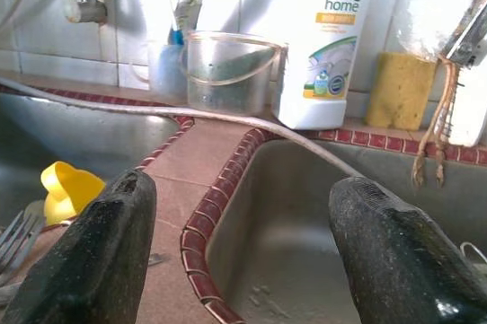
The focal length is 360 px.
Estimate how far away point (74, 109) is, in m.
0.52
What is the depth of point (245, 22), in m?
0.50
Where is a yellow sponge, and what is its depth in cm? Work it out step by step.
Location: (399, 95)
Edges: (393, 126), (409, 54)
Span in the image = √((409 − 393)² + (126 − 54)²) = 74 px
Actual span ≈ 8.7 cm
Distance from the camera = focal length × actual span ÷ span in the image = 360 × 8.7 ÷ 74 = 42.3 cm
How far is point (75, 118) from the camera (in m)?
0.53
